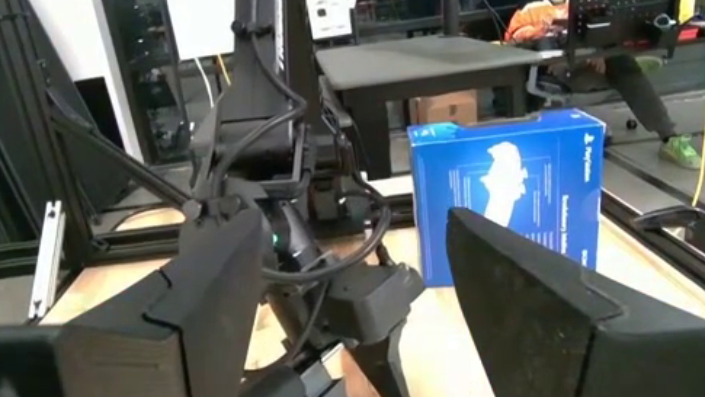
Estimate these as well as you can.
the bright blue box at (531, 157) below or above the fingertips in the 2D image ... above
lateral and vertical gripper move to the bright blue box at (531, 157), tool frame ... right: 20 cm, then down: 12 cm
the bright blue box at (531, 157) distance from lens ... 46 cm
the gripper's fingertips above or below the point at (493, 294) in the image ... above
